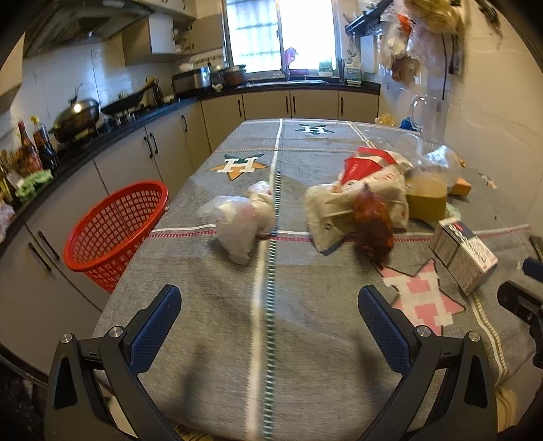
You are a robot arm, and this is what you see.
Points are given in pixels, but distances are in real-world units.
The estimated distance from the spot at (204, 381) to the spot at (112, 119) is 1.509 metres.
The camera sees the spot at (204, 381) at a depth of 0.104 metres.
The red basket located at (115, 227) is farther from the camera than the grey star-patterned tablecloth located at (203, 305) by 0.181 metres.
